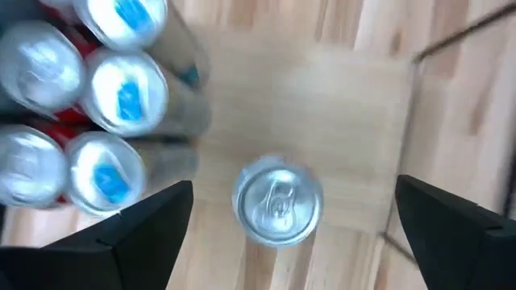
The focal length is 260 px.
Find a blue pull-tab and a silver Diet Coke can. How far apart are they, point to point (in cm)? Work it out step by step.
Blue pull-tab: pixel (108, 180), depth ≈ 15.8 cm
Silver Diet Coke can: pixel (35, 163), depth ≈ 16.9 cm
Difference across the image ≈ 5.6 cm
Depth difference = 16.9 − 15.8 = 1.1 cm
Straight-line distance = √(difference across the image² + depth difference²) = √(5.6² + 1.1²) = 5.7 cm
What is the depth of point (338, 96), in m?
0.287
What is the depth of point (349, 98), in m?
0.287
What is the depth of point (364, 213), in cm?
28.8
